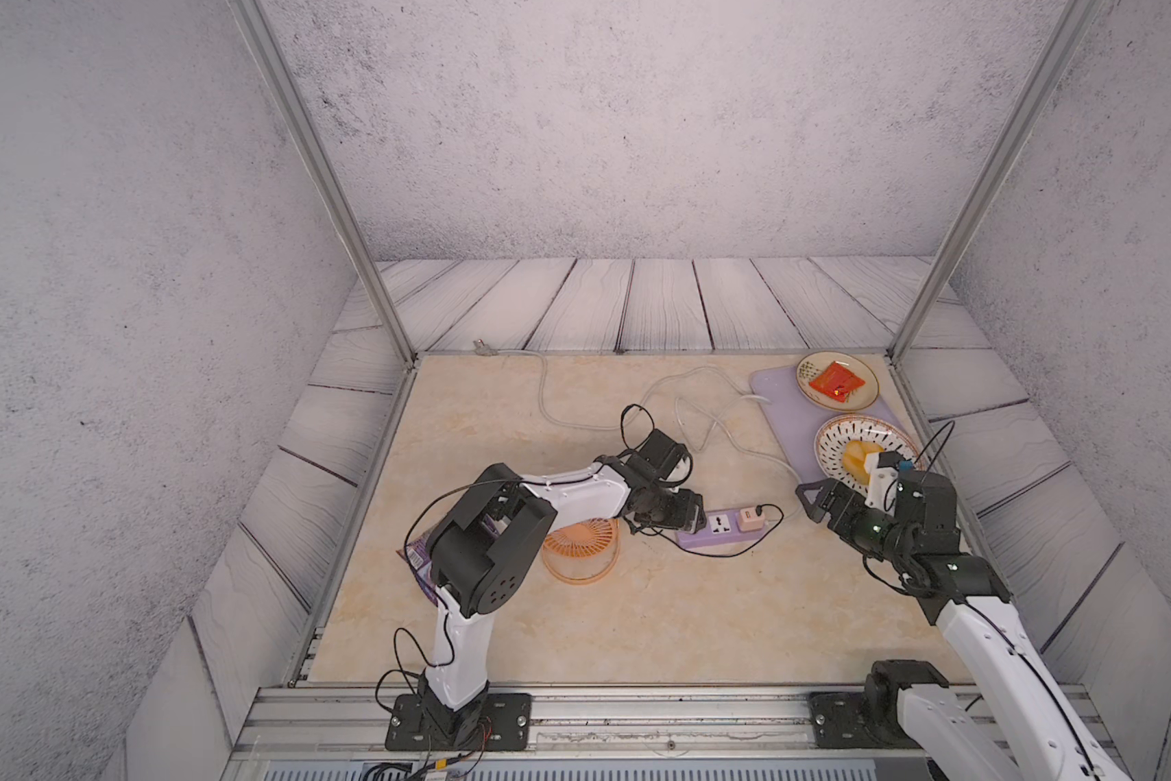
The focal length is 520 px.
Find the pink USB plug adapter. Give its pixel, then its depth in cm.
(747, 516), 87.9 cm
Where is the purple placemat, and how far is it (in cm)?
(795, 421), 109.3 cm
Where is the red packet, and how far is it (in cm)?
(838, 380), 114.3 cm
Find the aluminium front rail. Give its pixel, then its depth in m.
(571, 722), 0.758 m
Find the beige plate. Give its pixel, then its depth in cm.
(860, 398), 113.4 cm
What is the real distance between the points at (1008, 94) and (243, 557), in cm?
137.6
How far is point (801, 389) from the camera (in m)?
1.129
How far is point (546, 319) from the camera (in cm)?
119.6
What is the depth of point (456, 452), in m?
1.067
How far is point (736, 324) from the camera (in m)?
1.210
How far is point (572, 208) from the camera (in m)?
0.991
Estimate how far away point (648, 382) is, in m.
1.181
